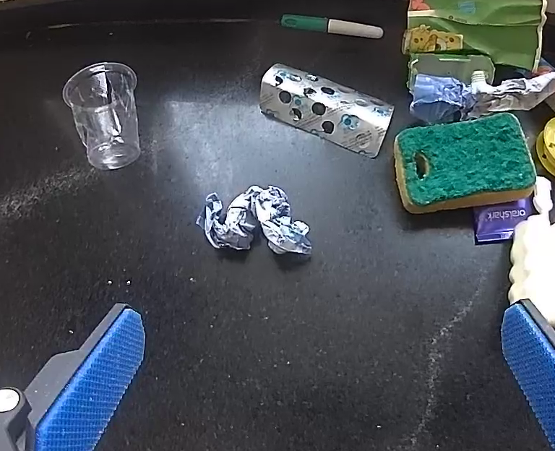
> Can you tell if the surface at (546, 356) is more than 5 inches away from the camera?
nope
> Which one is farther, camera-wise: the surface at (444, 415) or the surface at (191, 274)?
the surface at (191, 274)
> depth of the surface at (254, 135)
~14.6 inches
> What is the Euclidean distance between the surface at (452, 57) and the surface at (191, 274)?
~11.0 inches
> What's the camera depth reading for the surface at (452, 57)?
~13.5 inches
